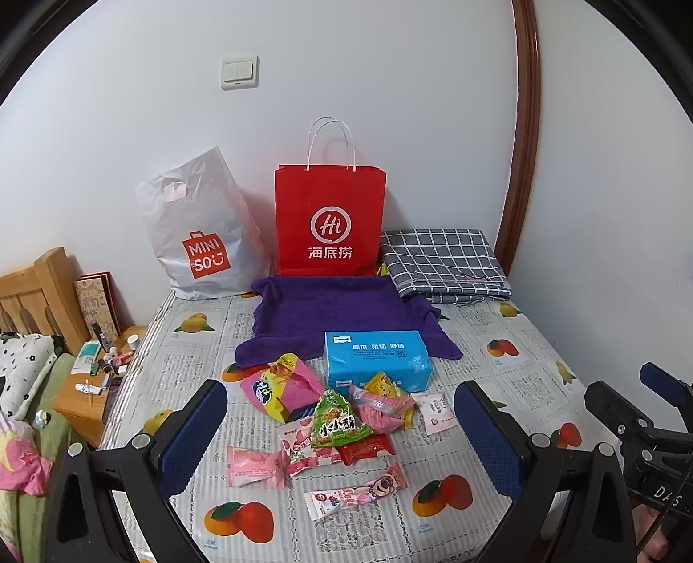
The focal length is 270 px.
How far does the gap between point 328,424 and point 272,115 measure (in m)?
0.635

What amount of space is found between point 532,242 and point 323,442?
31.67 inches

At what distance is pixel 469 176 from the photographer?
27.57 inches

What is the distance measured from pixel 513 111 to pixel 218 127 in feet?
2.740

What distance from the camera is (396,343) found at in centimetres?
40.5

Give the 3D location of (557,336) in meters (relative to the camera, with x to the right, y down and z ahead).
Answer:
(0.610, 0.143, 0.604)

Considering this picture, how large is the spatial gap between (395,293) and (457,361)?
0.698ft

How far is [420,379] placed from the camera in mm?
381

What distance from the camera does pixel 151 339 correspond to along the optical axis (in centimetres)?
43.6

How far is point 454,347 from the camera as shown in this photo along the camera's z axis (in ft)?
1.522

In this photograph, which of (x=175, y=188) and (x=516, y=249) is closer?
(x=175, y=188)

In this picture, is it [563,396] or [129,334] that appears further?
[129,334]

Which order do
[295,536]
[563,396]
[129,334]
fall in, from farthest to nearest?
[129,334] > [563,396] > [295,536]

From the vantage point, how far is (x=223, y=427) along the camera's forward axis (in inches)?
12.20

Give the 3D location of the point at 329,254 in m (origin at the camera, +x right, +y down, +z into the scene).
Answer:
(-0.037, -0.059, 0.606)

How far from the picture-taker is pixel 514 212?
0.738 m

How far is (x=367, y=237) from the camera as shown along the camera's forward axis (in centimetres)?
59.9

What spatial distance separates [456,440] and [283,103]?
0.742m

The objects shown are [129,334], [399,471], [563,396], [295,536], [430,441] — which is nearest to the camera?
[295,536]

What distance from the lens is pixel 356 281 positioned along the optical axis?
622mm

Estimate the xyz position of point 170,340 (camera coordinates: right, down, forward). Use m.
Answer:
(-0.339, 0.108, 0.440)

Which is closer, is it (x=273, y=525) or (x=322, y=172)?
(x=273, y=525)

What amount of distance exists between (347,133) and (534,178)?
0.576 m
